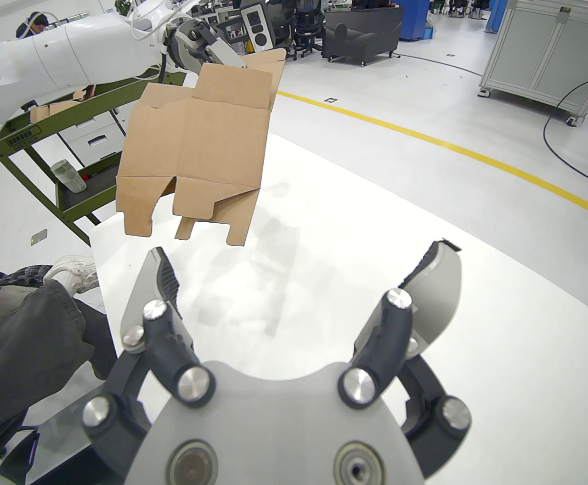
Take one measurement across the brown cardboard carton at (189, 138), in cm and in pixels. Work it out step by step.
Real size ≈ 13.9 cm
Edge pixels: (128, 127), (264, 153)
Size in pixels = √((264 - 128)² + (153 - 127)²) = 138 px
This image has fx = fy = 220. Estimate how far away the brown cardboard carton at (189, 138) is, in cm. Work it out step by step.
Depth = focal length · real size / size in pixels = 220 · 13.9 / 138 = 22.2 cm
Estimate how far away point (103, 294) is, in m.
0.414
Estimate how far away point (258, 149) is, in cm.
20.6
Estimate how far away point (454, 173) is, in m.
1.407
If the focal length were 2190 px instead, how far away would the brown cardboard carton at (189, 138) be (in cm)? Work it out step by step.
Depth = focal length · real size / size in pixels = 2190 · 13.9 / 138 = 220.6 cm
